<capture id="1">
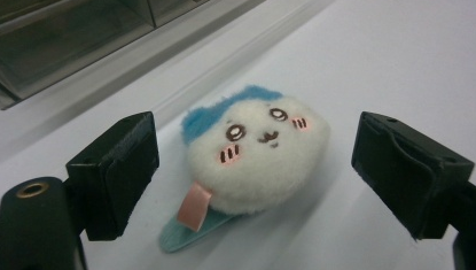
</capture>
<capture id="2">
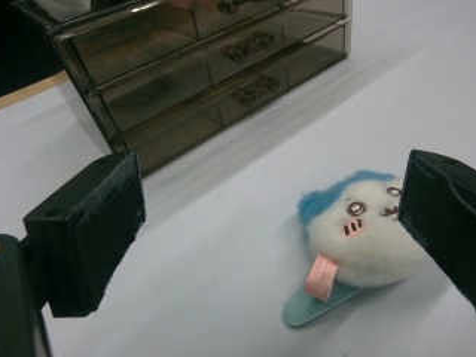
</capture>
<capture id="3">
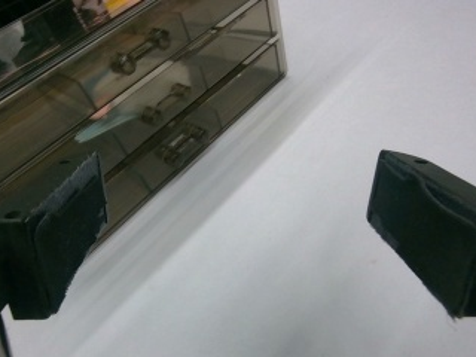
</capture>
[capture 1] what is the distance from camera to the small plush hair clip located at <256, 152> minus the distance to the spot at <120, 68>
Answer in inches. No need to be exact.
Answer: -3
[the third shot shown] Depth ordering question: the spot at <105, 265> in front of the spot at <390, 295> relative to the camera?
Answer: No
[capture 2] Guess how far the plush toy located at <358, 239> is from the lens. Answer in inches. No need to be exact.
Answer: 5
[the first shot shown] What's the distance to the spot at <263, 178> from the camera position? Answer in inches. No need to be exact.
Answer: 4
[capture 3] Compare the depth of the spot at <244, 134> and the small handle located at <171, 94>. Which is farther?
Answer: spot at <244, 134>
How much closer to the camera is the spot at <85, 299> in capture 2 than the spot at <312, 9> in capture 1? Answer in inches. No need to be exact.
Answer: 5
